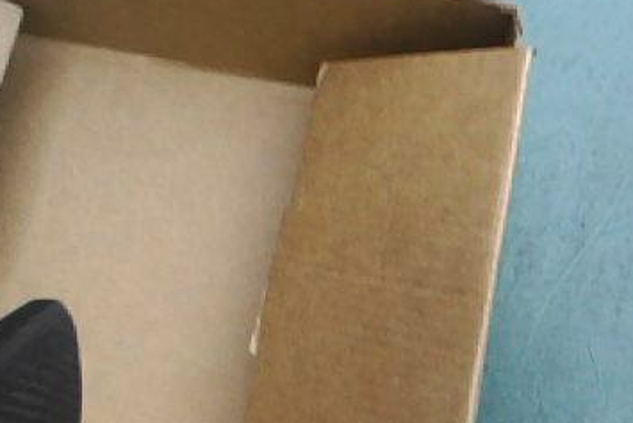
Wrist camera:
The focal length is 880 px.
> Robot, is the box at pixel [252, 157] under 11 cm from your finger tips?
no
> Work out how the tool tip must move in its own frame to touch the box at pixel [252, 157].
left: 5.5 cm, down: 7.5 cm, forward: 26.1 cm
